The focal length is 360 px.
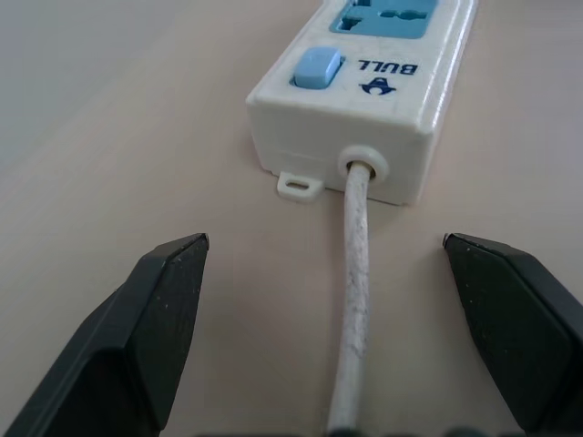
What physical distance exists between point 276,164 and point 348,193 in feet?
0.101

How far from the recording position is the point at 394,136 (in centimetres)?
9.4

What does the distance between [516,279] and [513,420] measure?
0.033 metres

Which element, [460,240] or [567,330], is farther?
[460,240]

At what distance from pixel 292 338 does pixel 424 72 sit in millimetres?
82

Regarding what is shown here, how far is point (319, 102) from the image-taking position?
100 mm

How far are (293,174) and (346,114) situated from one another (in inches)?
1.22

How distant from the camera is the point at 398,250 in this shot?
0.104 metres

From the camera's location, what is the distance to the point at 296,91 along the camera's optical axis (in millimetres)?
104

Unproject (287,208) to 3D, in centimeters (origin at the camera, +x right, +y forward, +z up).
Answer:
(-0.1, 12.0, 0.4)

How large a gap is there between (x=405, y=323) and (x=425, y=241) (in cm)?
2.7

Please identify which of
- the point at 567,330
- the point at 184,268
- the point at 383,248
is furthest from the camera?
the point at 383,248

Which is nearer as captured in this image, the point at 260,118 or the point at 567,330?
the point at 567,330

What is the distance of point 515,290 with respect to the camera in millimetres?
69

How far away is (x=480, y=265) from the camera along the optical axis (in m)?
0.081

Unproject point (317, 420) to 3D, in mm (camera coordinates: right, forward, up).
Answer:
(6, 77, -43)

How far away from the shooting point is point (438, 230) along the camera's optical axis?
0.352 ft

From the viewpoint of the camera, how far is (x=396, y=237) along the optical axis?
0.107 metres

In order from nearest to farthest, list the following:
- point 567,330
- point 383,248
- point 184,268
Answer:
point 567,330 → point 184,268 → point 383,248

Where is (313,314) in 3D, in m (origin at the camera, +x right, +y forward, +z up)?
(0.006, 0.094, -0.025)

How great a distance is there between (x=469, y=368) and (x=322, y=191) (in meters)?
0.066

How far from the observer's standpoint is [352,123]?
0.097m
